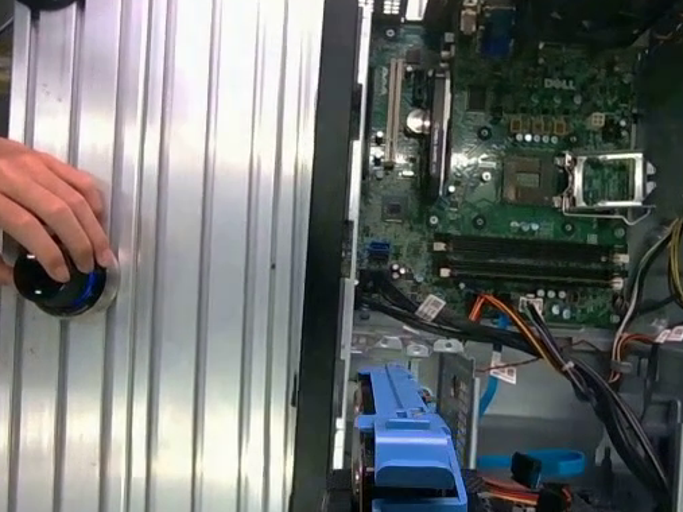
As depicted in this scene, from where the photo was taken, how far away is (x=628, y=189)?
43.2 centimetres

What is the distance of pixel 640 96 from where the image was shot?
44.5cm

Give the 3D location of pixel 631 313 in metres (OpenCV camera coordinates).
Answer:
(0.239, 0.047, 0.426)

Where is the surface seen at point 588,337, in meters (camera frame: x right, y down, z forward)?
(0.206, 0.068, 0.434)

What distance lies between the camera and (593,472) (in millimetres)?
433

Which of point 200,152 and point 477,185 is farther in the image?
point 200,152

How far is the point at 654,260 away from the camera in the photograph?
1.408 ft

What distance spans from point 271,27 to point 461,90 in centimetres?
17.7

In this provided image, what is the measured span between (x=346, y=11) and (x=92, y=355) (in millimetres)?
352

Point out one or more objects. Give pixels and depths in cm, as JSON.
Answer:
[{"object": "knob", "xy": [66, 287], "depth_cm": 42.3}, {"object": "blue carrier", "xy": [410, 472], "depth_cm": 11.4}]

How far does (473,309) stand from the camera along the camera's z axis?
399 millimetres

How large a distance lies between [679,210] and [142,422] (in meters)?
0.471

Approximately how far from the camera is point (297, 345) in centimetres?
46.1

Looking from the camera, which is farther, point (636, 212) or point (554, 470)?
point (636, 212)

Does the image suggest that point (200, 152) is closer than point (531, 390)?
No

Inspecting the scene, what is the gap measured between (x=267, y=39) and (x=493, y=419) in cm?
38.5

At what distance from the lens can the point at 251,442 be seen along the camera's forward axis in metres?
0.454

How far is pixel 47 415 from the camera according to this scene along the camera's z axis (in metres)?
0.462
